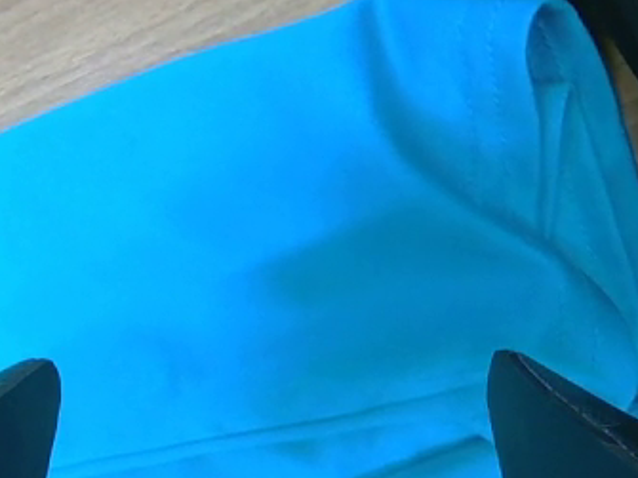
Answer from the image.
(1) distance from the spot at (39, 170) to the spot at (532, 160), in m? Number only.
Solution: 0.138
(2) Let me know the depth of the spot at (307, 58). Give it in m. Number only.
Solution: 0.200
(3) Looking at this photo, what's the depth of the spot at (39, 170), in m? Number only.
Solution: 0.219
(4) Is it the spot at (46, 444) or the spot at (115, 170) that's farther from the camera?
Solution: spot at (115, 170)
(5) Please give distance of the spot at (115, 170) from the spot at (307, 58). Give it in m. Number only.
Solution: 0.064
